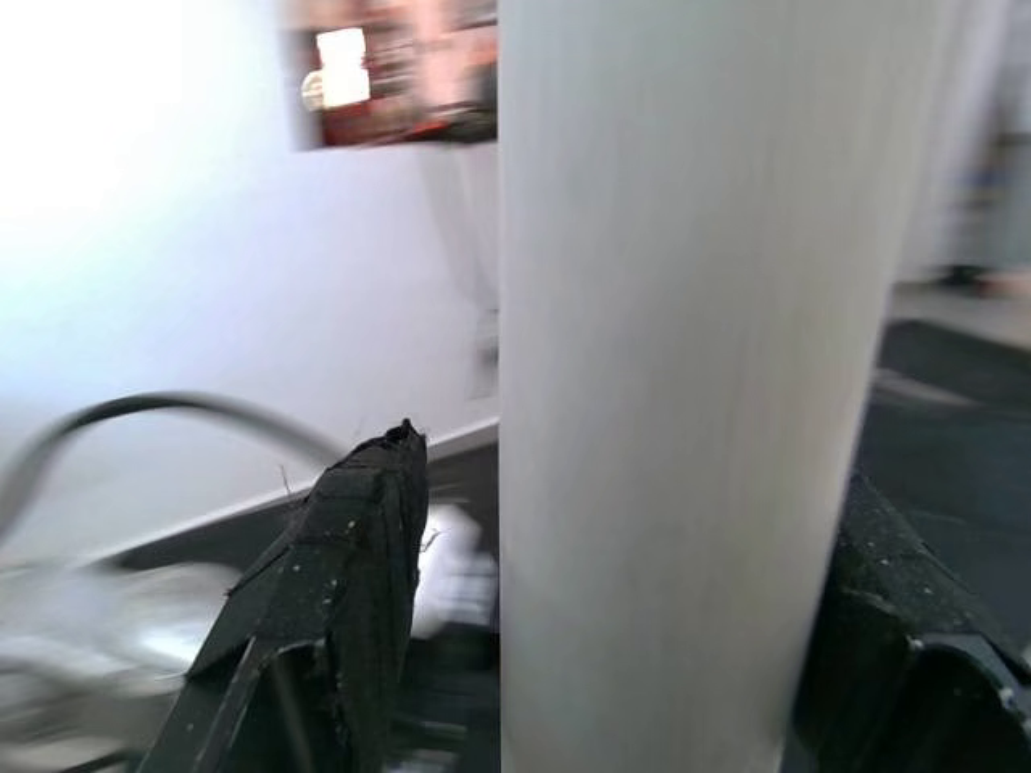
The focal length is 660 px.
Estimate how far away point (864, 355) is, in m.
0.058
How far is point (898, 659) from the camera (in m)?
0.060
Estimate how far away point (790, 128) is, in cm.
4.6
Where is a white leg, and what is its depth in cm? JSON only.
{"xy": [693, 387], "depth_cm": 5.4}
